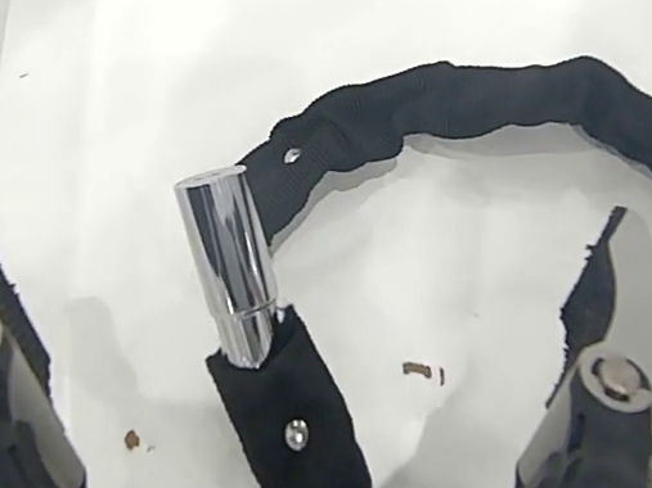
Q1. How long would the silver cylinder be if I held it up to a ruler?
A1. 1.9 inches

Q2. I need the width of the silver cylinder.
A2. 0.7 inches

Q3. Along the viewing direction, how far away is the silver cylinder?
A3. 5.8 inches

